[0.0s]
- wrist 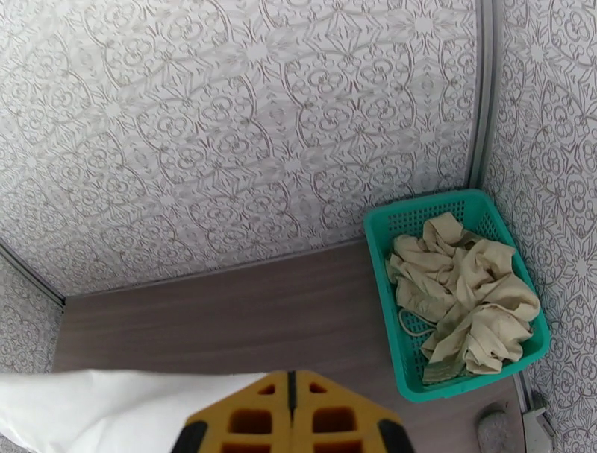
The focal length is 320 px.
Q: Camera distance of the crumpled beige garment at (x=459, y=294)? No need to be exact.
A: Roughly 446 millimetres
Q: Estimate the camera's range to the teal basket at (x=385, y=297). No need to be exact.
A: Roughly 457 millimetres
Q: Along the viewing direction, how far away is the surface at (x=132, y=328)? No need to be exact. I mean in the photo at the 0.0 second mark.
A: Roughly 639 millimetres
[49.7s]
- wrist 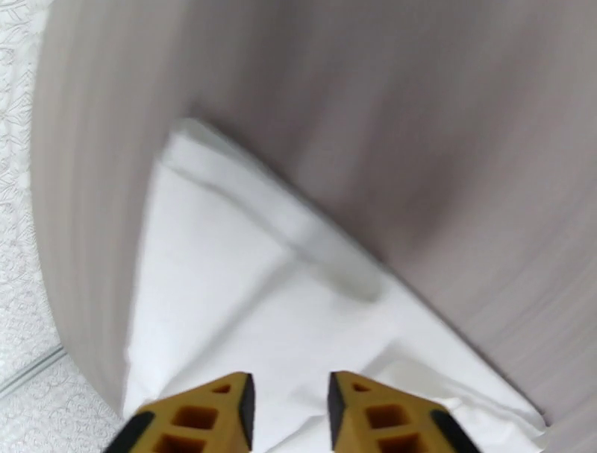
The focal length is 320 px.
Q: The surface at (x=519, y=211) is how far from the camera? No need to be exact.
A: Roughly 89 millimetres
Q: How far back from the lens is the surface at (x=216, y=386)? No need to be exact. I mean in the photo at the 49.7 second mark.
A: Roughly 77 millimetres
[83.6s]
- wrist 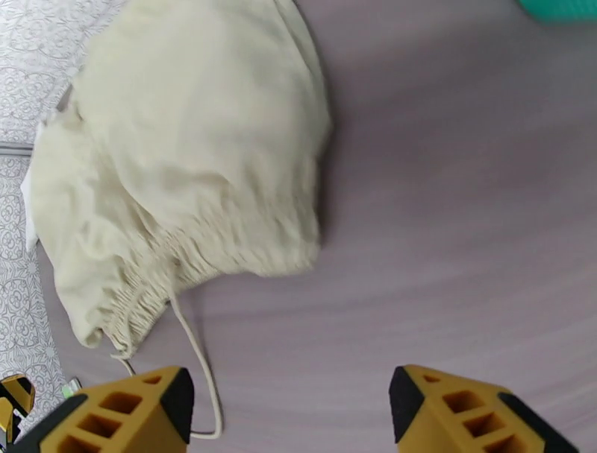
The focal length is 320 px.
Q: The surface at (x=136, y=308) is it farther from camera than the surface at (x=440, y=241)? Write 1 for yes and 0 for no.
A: 1
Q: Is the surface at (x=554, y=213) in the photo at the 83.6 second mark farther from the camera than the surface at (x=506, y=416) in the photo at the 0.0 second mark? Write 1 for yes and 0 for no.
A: 0
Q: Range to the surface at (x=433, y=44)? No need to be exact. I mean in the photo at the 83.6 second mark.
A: Roughly 160 millimetres
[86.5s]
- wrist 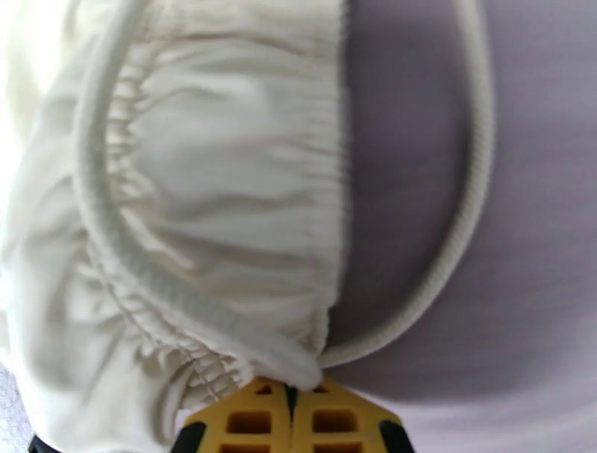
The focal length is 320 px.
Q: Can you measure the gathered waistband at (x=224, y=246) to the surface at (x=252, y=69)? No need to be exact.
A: Roughly 44 millimetres
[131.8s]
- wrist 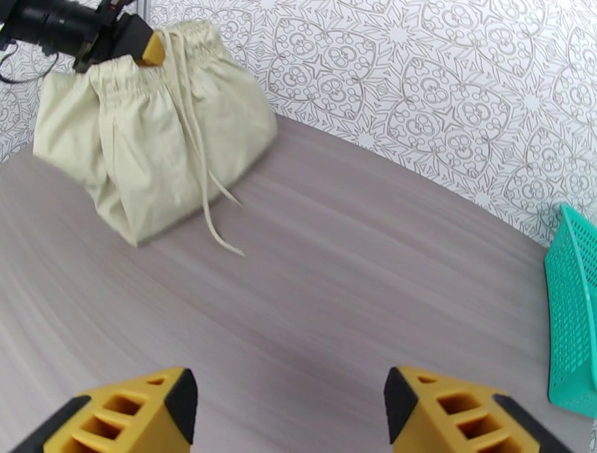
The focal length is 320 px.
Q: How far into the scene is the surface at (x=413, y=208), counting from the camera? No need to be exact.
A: Roughly 436 millimetres
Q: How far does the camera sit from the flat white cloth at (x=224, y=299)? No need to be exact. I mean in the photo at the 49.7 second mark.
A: Roughly 170 millimetres
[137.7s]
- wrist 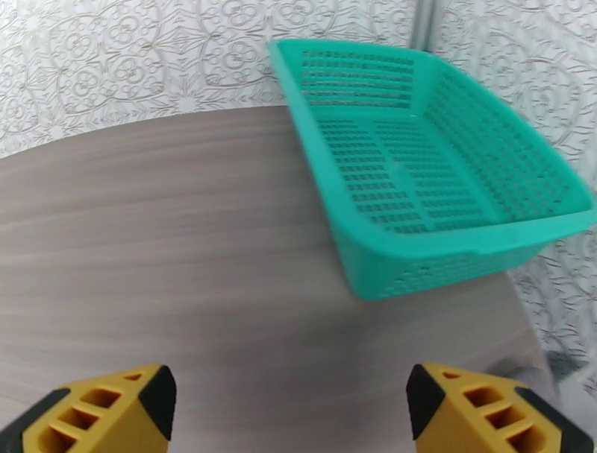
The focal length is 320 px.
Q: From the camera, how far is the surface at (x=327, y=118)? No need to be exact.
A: Roughly 408 millimetres
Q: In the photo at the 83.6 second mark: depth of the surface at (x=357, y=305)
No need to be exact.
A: Roughly 193 millimetres
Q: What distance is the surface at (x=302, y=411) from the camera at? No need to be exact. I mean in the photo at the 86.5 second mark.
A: Roughly 66 millimetres
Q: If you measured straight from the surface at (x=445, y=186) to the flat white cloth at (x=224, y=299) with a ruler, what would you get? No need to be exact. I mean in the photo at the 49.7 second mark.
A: Roughly 128 millimetres
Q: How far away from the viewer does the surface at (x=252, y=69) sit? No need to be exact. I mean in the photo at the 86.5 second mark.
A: Roughly 66 millimetres
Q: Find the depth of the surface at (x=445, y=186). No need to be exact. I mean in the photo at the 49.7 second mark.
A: Roughly 100 millimetres
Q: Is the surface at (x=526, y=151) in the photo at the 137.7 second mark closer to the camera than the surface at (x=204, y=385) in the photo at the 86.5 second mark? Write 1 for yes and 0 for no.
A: 0
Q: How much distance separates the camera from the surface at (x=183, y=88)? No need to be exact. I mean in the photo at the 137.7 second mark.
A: Roughly 402 millimetres
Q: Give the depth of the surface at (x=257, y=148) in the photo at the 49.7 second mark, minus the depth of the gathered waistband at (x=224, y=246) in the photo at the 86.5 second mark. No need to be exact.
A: 50 millimetres
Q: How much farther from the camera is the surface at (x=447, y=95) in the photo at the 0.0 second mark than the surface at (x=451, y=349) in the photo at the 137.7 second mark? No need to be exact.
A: 250 millimetres
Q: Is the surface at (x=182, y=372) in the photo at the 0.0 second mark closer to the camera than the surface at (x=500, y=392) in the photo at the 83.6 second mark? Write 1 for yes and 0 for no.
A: 0
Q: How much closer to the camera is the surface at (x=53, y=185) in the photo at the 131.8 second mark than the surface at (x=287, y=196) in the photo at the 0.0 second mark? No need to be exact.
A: 238 millimetres
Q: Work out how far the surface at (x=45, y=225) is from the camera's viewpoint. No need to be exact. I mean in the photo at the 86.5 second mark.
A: Roughly 92 millimetres
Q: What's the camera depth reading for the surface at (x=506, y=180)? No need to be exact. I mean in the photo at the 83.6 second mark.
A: Roughly 148 millimetres
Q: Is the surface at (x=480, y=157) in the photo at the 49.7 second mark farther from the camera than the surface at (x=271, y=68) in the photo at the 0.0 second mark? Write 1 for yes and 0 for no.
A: 0
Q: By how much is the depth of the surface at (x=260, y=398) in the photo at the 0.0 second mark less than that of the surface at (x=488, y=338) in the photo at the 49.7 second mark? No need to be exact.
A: 37 millimetres
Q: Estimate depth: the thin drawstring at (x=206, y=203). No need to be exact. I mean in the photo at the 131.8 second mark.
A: Roughly 355 millimetres
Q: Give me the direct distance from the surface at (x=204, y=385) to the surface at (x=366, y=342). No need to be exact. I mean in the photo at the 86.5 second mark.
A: Roughly 56 millimetres
